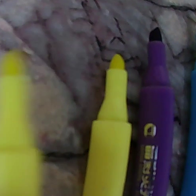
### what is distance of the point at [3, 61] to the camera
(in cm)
around 9.3 centimeters

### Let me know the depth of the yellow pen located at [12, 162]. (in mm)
around 64 millimeters

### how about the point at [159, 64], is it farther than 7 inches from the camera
no

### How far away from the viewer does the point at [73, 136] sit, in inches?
around 4.0 inches

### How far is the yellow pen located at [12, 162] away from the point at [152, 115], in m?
around 0.058 meters

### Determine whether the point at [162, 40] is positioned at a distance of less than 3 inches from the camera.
no

